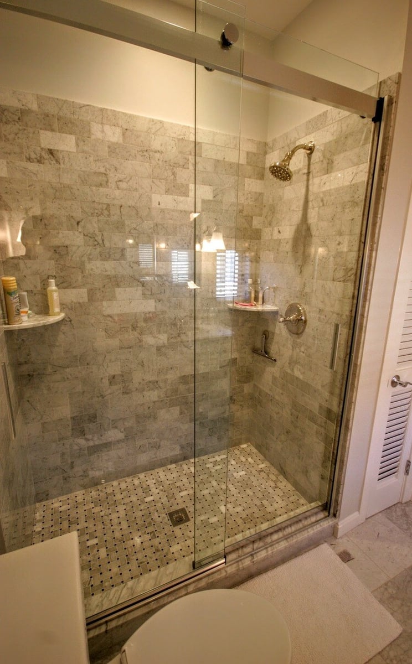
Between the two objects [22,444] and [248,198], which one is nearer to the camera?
[22,444]

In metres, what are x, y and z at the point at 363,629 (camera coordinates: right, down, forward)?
(0.69, 1.31, 1.27)

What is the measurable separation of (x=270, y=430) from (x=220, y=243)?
4.81 ft

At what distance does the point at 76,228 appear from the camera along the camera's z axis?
1.65 metres

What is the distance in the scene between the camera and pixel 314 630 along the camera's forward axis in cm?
126

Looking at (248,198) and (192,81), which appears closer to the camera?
(192,81)

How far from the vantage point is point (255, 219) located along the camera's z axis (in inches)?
84.0

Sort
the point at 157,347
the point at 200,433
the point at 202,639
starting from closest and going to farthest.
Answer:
the point at 202,639 < the point at 200,433 < the point at 157,347

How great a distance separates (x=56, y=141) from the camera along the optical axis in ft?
5.00

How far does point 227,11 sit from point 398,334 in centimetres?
162

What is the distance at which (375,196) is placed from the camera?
4.32ft

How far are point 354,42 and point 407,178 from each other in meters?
0.72

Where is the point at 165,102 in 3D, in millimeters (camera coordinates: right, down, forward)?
(-240, -1351, 1702)

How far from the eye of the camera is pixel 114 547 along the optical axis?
1.59 meters

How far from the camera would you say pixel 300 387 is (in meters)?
1.92

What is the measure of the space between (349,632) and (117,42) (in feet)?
10.2

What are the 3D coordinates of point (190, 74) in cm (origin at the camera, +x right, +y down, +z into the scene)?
(-9, -153, 172)

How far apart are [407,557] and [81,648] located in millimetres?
1854

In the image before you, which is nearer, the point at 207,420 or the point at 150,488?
the point at 207,420

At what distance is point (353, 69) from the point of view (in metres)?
1.36

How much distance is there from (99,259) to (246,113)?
54.7 inches

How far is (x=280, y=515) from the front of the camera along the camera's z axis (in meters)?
1.75

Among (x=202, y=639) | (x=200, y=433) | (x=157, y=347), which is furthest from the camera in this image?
(x=157, y=347)
